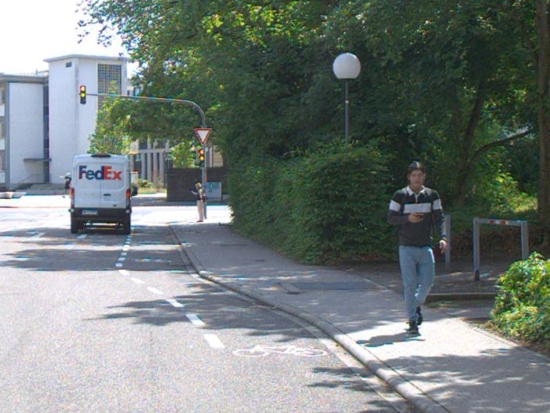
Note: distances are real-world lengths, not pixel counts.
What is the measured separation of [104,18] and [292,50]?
13.0 m

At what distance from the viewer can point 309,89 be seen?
91.4ft

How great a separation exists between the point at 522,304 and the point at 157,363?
4.46 meters

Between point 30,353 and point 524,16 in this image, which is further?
point 524,16

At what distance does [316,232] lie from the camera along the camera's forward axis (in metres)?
23.0

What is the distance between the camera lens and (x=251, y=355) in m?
11.1

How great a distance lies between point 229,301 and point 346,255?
664 centimetres

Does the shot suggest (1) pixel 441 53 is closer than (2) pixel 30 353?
No

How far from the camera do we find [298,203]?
2371cm

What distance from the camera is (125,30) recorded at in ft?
137

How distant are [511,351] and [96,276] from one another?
1120 centimetres

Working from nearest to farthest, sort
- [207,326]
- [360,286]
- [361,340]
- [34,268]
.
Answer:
[361,340] < [207,326] < [360,286] < [34,268]

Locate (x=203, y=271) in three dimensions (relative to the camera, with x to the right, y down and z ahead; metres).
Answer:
(-1.31, 1.12, 21.68)

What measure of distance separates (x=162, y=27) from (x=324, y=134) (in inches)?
584

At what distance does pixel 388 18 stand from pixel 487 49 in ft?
16.5

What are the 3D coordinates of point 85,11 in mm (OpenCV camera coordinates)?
(-7129, -7011, 44710)

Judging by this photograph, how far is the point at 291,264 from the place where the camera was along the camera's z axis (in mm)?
23354

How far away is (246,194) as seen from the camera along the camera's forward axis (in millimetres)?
35237

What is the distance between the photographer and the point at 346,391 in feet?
30.3

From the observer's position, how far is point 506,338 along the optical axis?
39.5 ft

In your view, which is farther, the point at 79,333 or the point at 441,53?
the point at 441,53

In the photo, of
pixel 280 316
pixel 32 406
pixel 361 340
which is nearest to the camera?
pixel 32 406

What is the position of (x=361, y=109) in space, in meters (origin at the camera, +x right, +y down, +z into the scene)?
(2.05, -2.20, 28.74)
